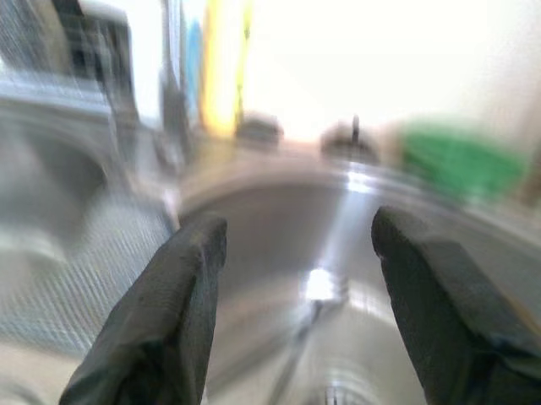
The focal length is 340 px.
Can you tell me whether the spot at pixel (193, 242) or the spot at pixel (44, 335) is closer to the camera?
spot at pixel (193, 242)
How far off is the spot at pixel (24, 328) from whoever took this picture? Report lengths in cm.
16.7
Determine whether the spot at pixel (63, 362) is positioned at a distance of less than 30 cm from the camera.
yes
how far is the spot at pixel (34, 302) from the spot at pixel (63, 362) in real life
Report lengths in cm.
4.2
